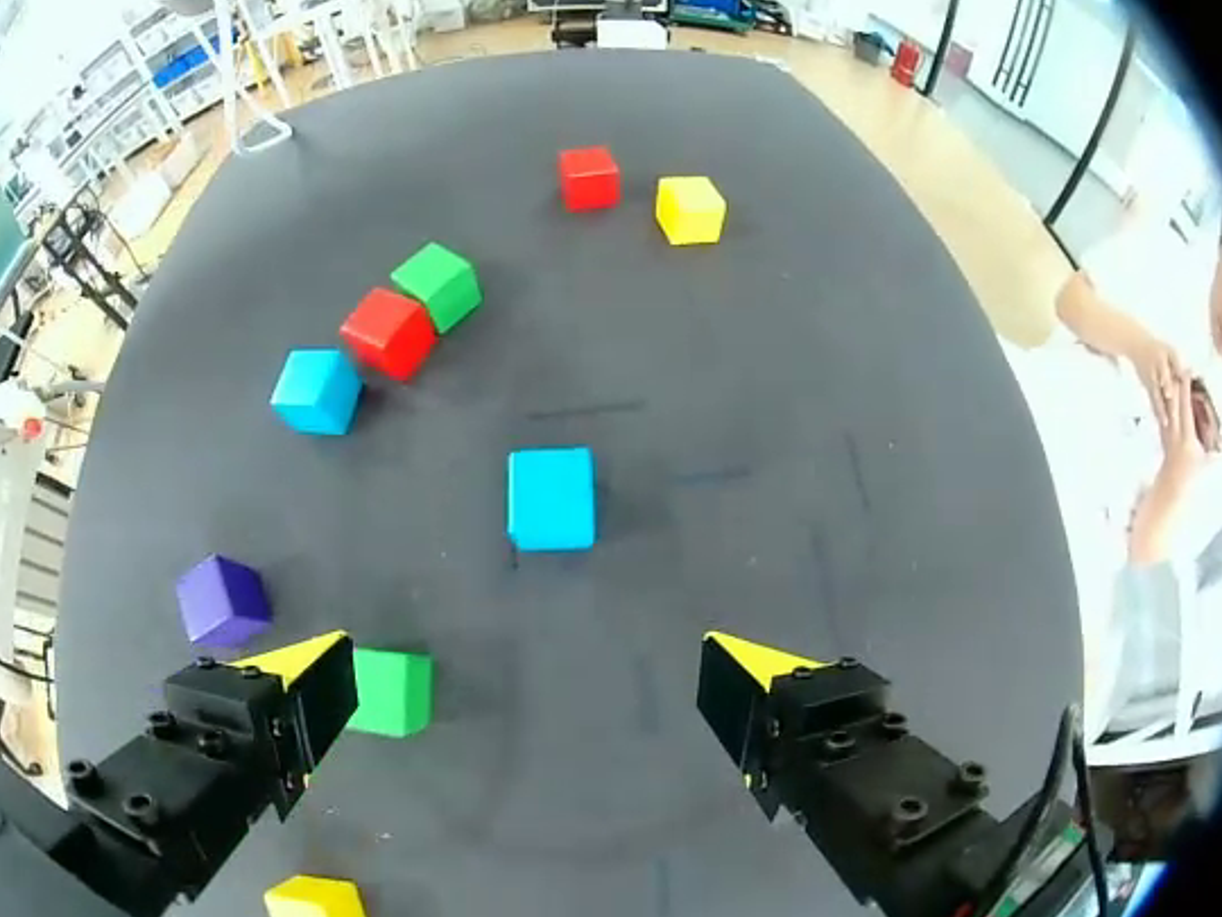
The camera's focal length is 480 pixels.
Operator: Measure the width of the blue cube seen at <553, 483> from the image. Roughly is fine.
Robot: About 30 mm.
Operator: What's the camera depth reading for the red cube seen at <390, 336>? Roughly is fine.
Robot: About 203 mm.
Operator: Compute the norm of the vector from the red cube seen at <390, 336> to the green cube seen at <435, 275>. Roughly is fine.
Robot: About 40 mm.
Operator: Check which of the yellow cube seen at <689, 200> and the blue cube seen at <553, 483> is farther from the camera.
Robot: The yellow cube.
